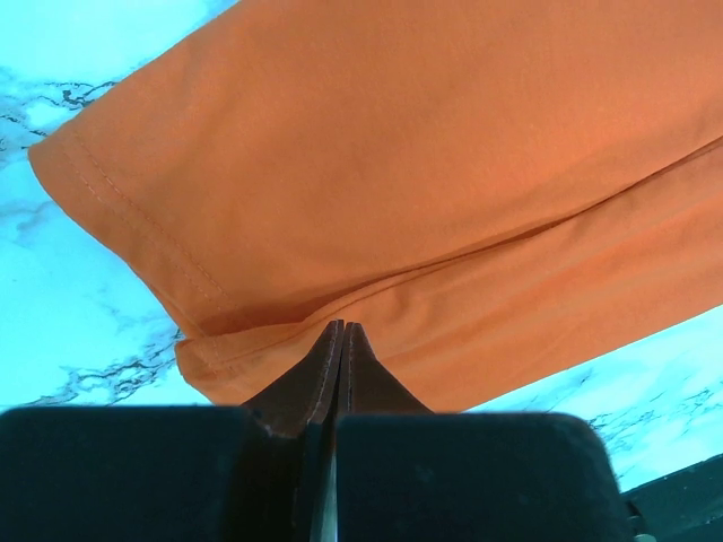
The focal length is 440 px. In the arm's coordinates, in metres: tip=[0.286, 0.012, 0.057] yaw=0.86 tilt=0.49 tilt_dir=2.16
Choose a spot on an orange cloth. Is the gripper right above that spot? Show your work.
Orange cloth: at (480, 181)
Where the gripper would land: (335, 281)
Offset right in the picture ~ 0.059 m
Offset up in the picture ~ 0.042 m
Picture right, in the arm's axes = (cos(yaw), sin(yaw)) = (cos(0.86), sin(0.86)) = (0.652, 0.758)
Picture up, in the arm's axes = (-sin(yaw), cos(yaw)) = (-0.758, 0.652)
Move = offset right * picture right + offset up * picture up = 0.059 * (0.652, 0.758) + 0.042 * (-0.758, 0.652) = (0.007, 0.072) m
New position = tip + move = (0.286, 0.012) + (0.007, 0.072) = (0.293, 0.084) m
Length of the move = sqrt(0.007**2 + 0.072**2) = 0.072 m
Lined up (within 0.02 m)? 0.072 >= 0.02, so no
